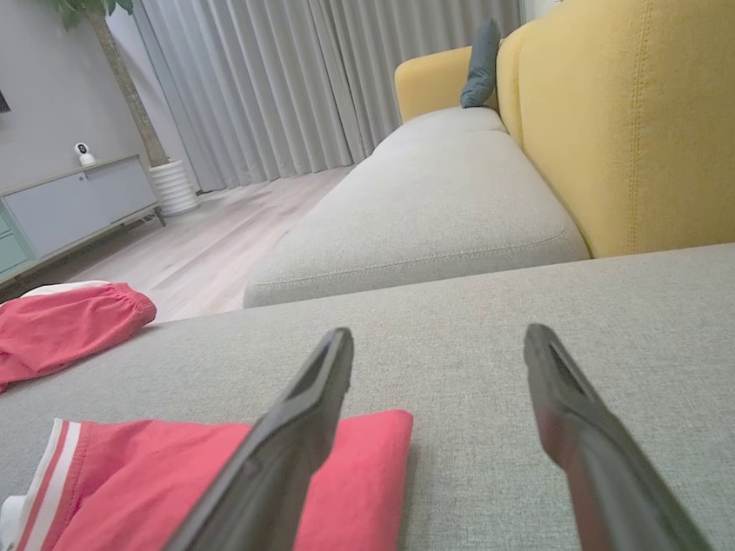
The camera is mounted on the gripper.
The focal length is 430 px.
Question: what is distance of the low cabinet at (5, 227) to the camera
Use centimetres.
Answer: about 224.9 centimetres

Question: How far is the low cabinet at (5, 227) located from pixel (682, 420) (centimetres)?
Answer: about 278.3 centimetres

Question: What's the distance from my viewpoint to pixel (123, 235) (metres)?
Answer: about 3.241 metres

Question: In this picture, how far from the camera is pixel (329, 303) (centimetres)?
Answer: about 47.7 centimetres

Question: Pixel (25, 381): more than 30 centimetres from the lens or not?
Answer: yes

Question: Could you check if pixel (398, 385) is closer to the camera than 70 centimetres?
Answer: yes

